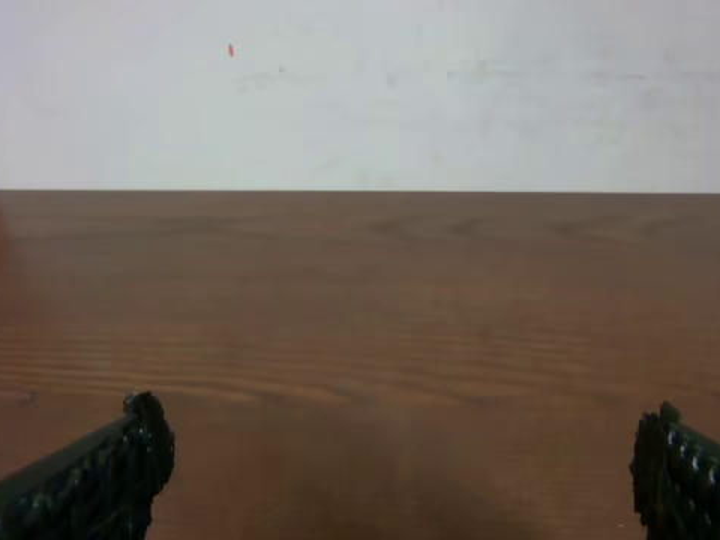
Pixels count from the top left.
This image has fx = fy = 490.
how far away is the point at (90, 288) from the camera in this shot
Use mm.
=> Around 457 mm.
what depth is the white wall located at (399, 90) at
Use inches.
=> Looks like 22 in.
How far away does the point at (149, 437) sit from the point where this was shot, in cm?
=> Looks like 10 cm.
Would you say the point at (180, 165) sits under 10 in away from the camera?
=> No
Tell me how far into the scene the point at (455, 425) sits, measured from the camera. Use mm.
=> 300 mm, roughly.
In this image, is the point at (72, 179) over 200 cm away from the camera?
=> No
